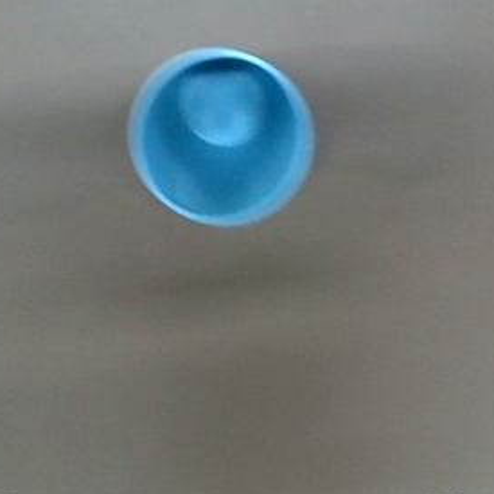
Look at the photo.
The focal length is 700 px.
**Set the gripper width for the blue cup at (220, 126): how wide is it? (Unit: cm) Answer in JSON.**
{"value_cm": 8.9}

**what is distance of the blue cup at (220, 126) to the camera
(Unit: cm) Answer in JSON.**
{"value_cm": 41.6}

